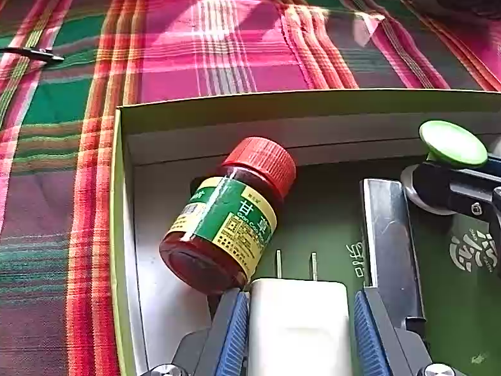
To put a marker next to the metal bar on the side nearest the red-capped bottle @ (228, 221), should it go on the left or right of the metal bar in the photo? Left
If the wrist camera rolled 180 degrees about its lens axis, on which side of the metal bar would the red-capped bottle @ (228, 221) appear, left or right? Right
Scanning this photo from bottom to top, which do you reach first, the white plug adapter or the metal bar? The white plug adapter
